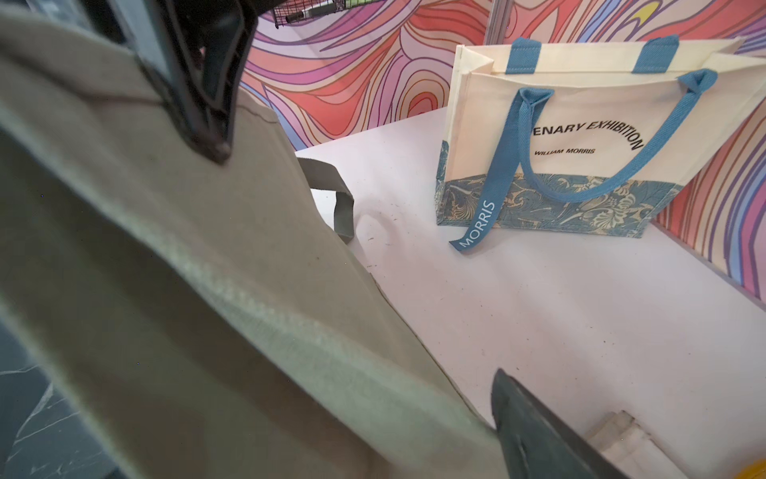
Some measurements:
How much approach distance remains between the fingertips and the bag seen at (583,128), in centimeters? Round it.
33 centimeters
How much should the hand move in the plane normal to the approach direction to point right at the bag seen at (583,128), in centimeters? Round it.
right by 29 centimeters and up by 5 centimeters
